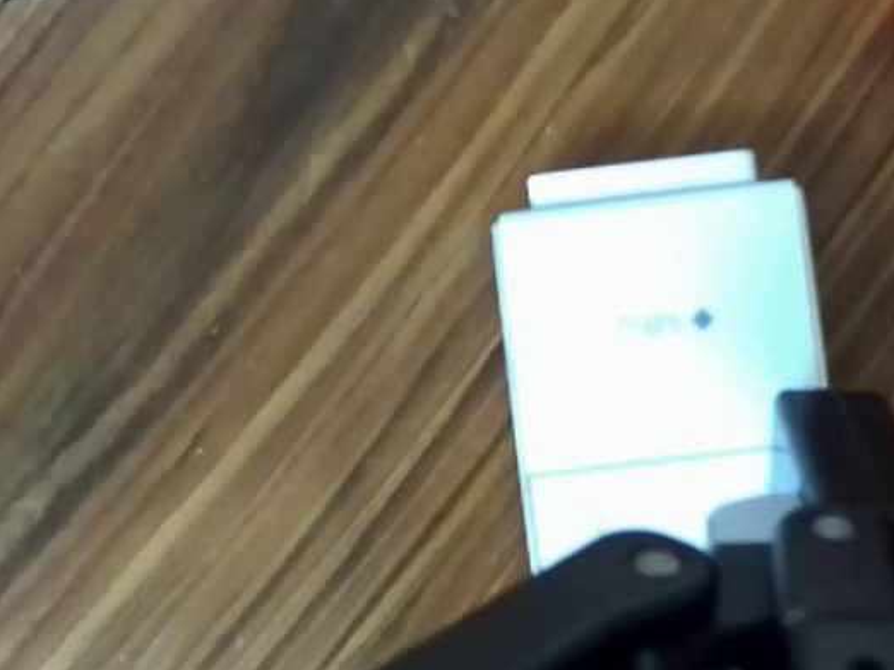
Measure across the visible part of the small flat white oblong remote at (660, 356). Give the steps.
Actual size ≈ 4.5 cm
Edges: (509, 375), (820, 337)
Size in pixels = √((820 − 509)² + (375 − 337)²) = 313 px
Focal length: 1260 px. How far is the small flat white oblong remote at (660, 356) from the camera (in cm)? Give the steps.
Distance = focal length × actual size ÷ size in pixels = 1260 × 4.5 ÷ 313 = 18.1 cm
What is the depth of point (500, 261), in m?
0.183
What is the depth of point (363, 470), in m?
0.190
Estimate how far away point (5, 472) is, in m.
0.190
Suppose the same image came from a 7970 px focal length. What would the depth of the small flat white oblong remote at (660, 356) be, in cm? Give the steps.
Distance = focal length × actual size ÷ size in pixels = 7970 × 4.5 ÷ 313 = 114.6 cm
